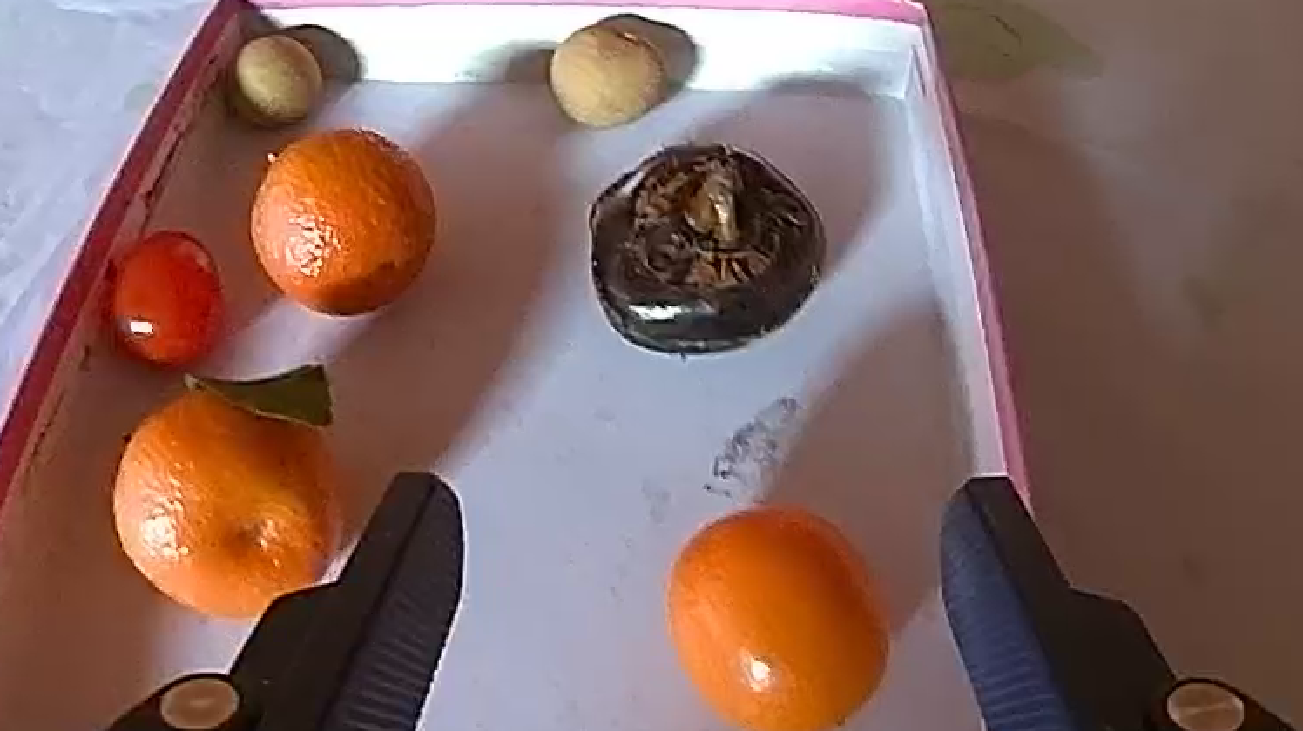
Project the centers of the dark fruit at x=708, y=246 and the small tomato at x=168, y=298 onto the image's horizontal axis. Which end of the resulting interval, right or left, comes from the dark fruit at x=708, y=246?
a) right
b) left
a

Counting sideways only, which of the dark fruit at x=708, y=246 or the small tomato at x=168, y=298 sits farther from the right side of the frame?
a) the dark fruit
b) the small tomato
b

